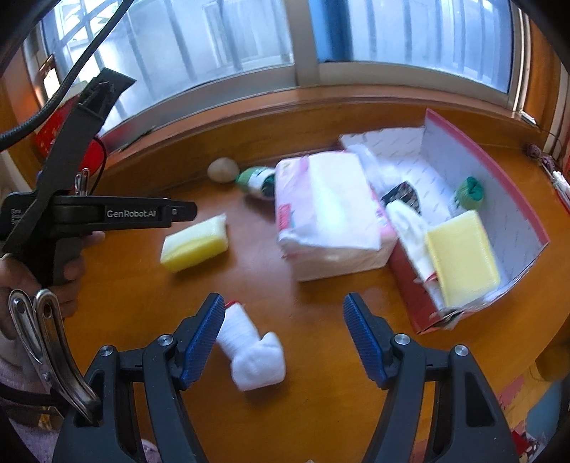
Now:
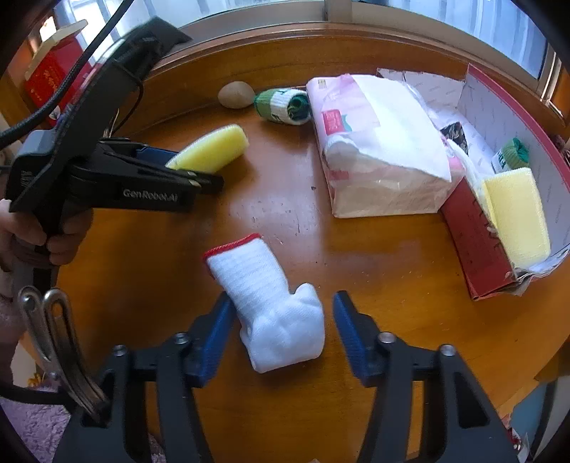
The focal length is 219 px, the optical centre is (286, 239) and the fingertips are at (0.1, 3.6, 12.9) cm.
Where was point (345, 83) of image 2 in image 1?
[301, 170]
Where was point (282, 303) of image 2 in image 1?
[250, 347]
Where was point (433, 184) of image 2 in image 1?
[367, 251]
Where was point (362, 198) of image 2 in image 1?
[313, 268]
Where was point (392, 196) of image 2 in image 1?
[336, 264]
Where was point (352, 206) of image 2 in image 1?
[307, 273]
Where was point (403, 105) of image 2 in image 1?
[348, 183]
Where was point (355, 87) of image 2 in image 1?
[306, 177]
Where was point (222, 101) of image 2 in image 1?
[211, 176]
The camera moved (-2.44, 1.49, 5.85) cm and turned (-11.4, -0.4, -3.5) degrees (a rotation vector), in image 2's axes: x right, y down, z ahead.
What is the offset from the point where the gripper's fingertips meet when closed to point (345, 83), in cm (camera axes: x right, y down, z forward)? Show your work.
Same point in image 1: (301, 170)
Lens distortion: too large to triangulate
Depth ≈ 14.1 cm
Right of the camera ≈ 4.8 cm
Down from the camera ≈ -12.7 cm
Offset = (right, down, depth) − fingertips = (4.8, -12.7, 14.1) − (0.1, 3.6, 12.9) = (4.7, -16.3, 1.2) cm
Is that point where the fingertips would close? no
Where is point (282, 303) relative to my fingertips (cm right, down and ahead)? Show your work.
Same point in image 1: (250, 347)
Lens distortion: too large to triangulate
Depth ≈ 10.0 cm
Right of the camera = (x − centre x) × depth ÷ focal length = (282 − 286) × 10.0 ÷ 219 = -0.2 cm
Down from the camera = (y − centre y) × depth ÷ focal length = (303 − 239) × 10.0 ÷ 219 = 2.9 cm
Offset = (right, down, depth) − fingertips = (-0.2, 2.9, 10.0) − (0.1, 3.6, 12.9) = (-0.3, -0.7, -2.9) cm
Is that point where the fingertips would close? maybe
